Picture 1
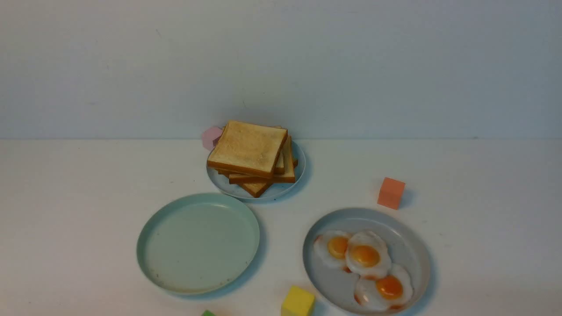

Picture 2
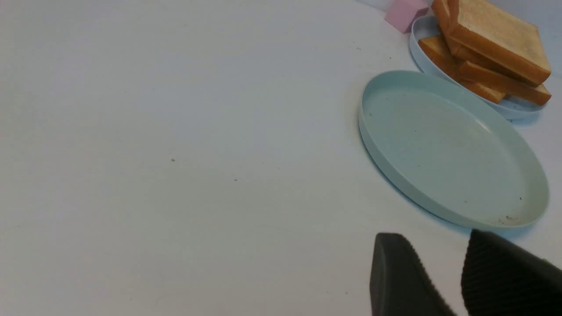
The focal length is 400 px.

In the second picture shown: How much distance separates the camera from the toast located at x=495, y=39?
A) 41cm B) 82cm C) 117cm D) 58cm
A

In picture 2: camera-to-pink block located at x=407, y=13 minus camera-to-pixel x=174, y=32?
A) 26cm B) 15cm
B

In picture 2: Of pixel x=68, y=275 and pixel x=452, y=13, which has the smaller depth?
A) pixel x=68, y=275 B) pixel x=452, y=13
A

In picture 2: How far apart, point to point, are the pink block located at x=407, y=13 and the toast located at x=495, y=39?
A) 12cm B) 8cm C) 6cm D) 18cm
A

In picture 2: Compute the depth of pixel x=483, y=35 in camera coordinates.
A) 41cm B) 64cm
A

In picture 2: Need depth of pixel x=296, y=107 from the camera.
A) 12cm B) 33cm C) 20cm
B

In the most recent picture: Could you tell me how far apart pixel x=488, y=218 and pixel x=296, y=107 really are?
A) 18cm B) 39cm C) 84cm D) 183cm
A

